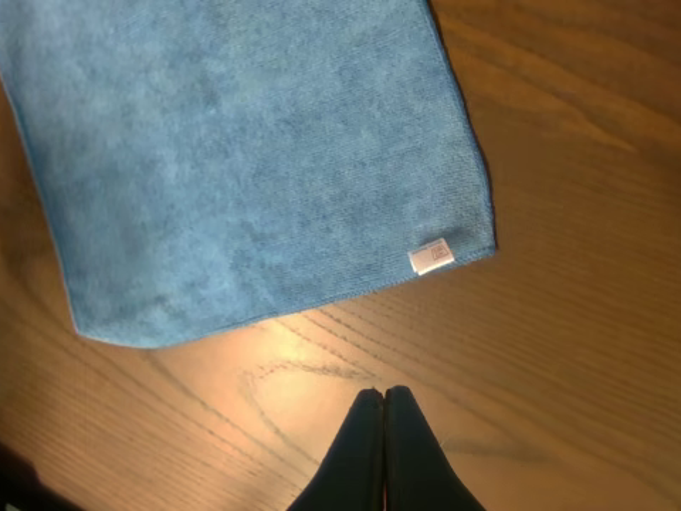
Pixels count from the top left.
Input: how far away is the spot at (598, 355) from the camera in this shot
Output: 24.8 centimetres.
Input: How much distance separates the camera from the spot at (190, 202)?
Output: 31.7 centimetres.
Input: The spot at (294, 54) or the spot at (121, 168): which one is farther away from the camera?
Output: The spot at (121, 168).
